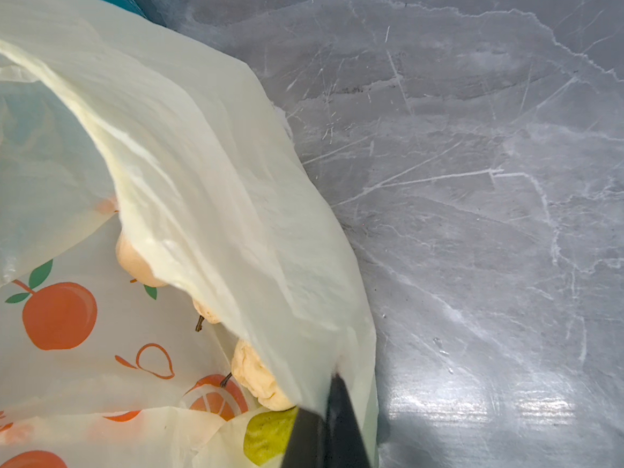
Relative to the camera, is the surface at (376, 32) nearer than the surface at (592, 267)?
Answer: No.
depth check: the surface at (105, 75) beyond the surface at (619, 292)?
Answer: No.
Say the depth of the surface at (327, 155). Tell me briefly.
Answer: 11.5 in or so.
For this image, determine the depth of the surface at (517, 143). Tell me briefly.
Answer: Its depth is about 9.7 in.
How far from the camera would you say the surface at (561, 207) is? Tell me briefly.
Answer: Approximately 9.4 in.
